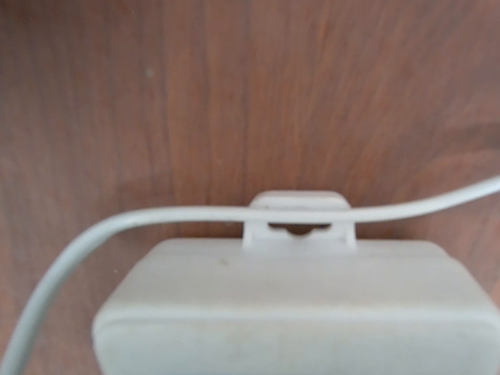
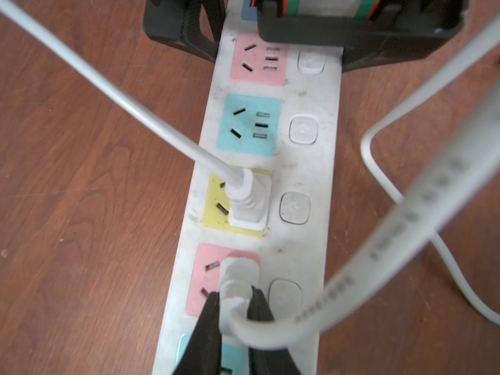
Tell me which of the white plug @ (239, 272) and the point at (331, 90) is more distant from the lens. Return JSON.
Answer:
{"value": "point at (331, 90)"}
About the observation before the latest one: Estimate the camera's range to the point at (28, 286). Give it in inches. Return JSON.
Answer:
{"value_in": 3.5}
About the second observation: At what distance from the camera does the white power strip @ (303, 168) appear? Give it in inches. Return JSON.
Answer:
{"value_in": 4.5}
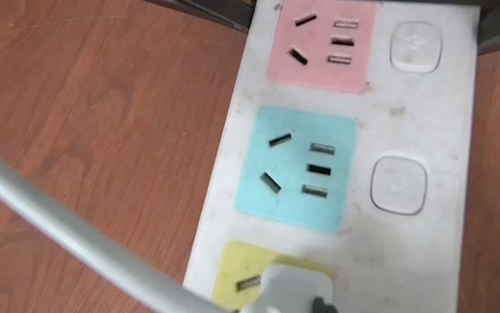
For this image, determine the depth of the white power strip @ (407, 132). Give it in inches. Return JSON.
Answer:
{"value_in": 4.3}
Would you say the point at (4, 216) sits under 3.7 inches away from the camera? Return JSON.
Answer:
{"value": false}
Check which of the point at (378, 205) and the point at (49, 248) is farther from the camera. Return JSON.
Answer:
{"value": "point at (49, 248)"}
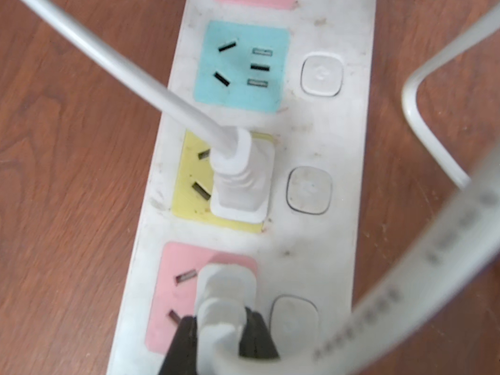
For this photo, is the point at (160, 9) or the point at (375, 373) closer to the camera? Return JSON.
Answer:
{"value": "point at (375, 373)"}
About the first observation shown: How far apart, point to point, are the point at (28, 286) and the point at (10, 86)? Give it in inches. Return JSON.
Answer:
{"value_in": 2.0}
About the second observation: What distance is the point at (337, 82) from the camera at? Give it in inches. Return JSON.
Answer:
{"value_in": 4.8}
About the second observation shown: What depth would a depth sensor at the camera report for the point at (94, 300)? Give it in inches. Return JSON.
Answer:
{"value_in": 5.3}
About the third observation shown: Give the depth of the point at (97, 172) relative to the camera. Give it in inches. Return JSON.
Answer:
{"value_in": 6.8}
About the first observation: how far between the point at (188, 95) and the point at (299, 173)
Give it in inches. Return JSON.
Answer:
{"value_in": 1.1}
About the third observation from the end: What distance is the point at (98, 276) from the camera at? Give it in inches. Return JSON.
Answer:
{"value_in": 5.4}
